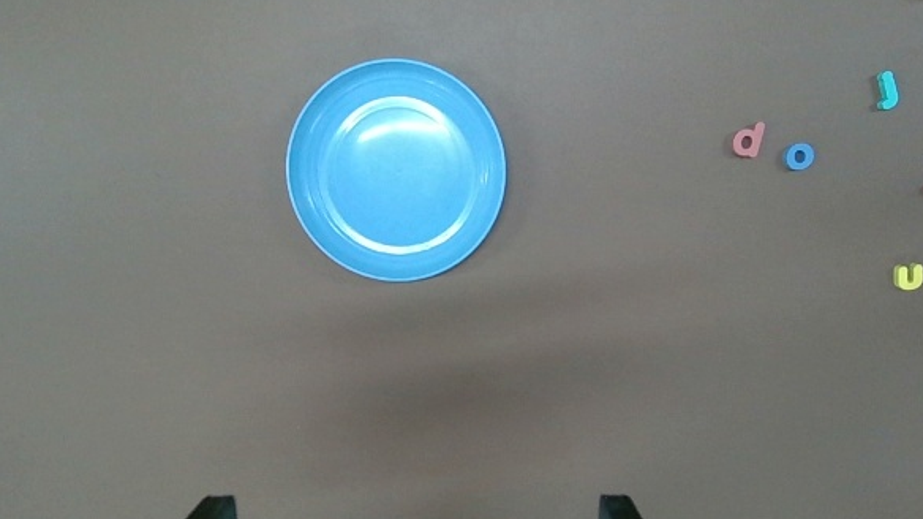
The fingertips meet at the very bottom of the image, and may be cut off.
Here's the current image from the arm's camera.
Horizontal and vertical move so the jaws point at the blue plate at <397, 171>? 0.047 m left and 0.124 m up, roughly.
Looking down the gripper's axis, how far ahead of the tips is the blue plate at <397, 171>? Around 0.417 m to go.
